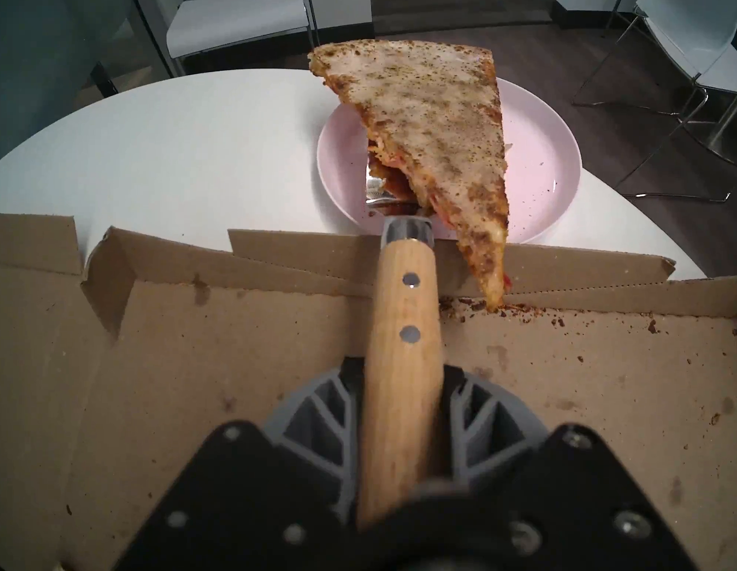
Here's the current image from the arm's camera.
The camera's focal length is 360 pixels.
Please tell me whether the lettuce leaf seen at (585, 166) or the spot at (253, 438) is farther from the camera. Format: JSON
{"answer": null}

